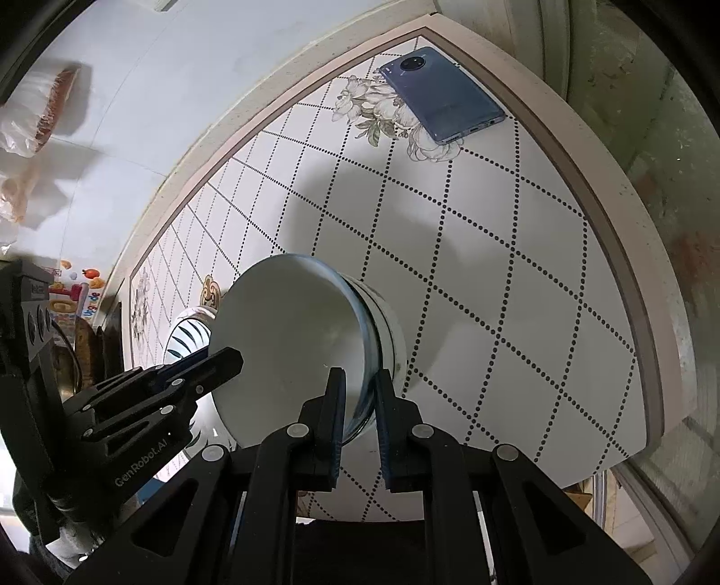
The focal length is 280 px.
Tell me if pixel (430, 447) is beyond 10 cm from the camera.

no

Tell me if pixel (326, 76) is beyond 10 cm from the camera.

yes

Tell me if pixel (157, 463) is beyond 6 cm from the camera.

yes

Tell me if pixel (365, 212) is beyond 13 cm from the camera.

yes

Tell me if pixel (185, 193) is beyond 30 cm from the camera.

yes

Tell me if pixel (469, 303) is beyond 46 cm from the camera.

no

